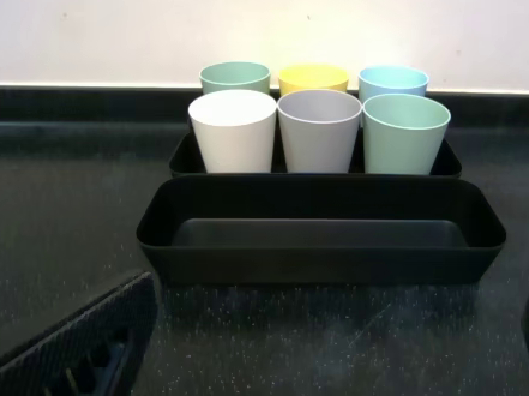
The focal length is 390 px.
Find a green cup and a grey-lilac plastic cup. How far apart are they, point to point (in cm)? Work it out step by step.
Green cup: at (392, 150), depth ≈ 37.2 cm
Grey-lilac plastic cup: at (312, 106), depth ≈ 41.3 cm
Difference in the image plane ≈ 9.3 cm
Depth difference = 41.3 − 37.2 = 4.1 cm
Total distance = √(difference in the image plane² + depth difference²) = √(9.3² + 4.1²) = 10.2 cm
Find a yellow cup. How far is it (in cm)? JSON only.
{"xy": [318, 77], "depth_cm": 49.0}
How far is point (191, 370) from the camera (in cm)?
23.9
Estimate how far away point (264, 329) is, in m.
0.268
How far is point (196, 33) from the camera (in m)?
0.528
